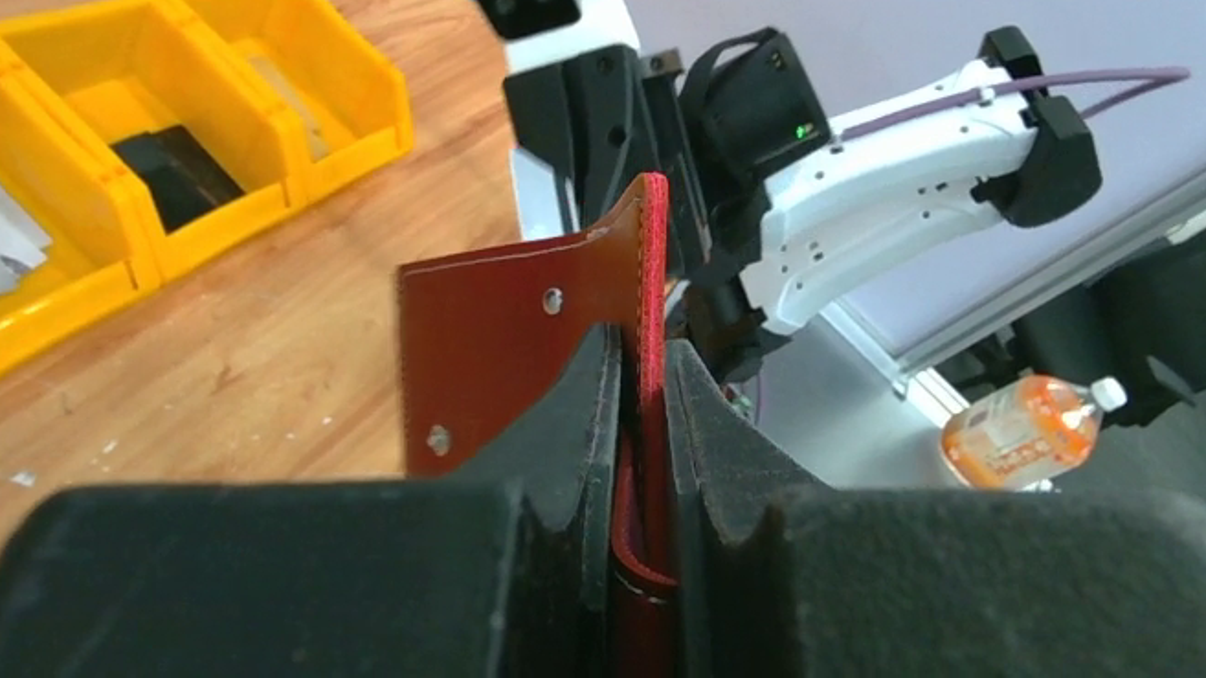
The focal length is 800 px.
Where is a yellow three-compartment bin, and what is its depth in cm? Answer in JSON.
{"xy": [223, 54], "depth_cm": 56.1}
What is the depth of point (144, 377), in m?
0.49
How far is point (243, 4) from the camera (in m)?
0.64
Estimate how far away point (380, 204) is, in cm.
67.0
